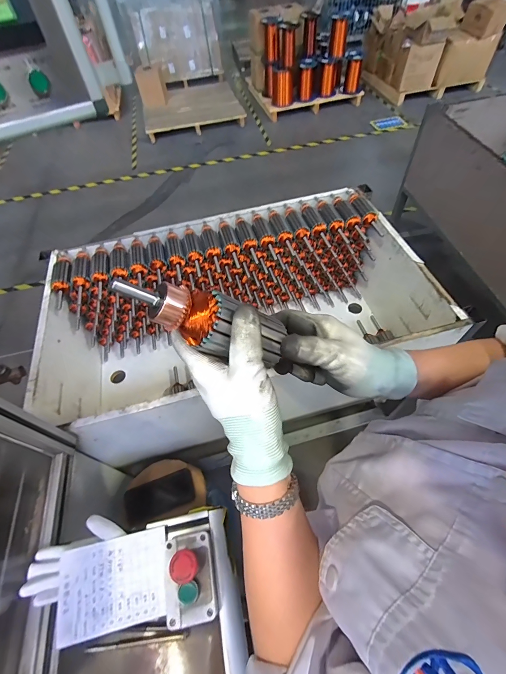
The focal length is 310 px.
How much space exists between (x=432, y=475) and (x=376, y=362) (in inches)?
4.15

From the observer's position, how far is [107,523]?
0.485 metres

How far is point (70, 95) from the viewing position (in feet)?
1.732

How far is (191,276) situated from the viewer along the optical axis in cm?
90.4

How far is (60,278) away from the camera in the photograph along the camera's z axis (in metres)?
0.841

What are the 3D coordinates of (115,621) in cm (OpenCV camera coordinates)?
(-19.2, 39.8, 42.6)

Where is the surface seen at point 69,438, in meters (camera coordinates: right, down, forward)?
(-0.354, 0.196, 0.588)

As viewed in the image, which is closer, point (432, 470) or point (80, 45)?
point (432, 470)

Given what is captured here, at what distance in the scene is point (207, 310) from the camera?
9.59 inches

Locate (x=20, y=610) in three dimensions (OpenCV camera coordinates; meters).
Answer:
(-0.330, 0.388, 0.433)

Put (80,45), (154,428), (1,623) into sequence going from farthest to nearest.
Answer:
(154,428) > (80,45) > (1,623)

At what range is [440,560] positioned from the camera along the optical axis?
7.34 inches

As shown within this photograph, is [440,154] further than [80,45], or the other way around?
[440,154]

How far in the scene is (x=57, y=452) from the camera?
55.4 centimetres

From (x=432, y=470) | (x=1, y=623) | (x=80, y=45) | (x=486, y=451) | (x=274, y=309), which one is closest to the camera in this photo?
(x=486, y=451)

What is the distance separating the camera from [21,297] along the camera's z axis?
1.952m

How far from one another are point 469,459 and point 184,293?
0.771 ft

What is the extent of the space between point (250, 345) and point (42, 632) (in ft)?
1.785

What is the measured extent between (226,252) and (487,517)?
816mm

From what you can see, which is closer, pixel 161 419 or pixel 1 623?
pixel 1 623

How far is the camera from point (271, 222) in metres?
0.928

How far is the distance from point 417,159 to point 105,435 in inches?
65.75

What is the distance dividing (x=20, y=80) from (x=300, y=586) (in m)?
0.777
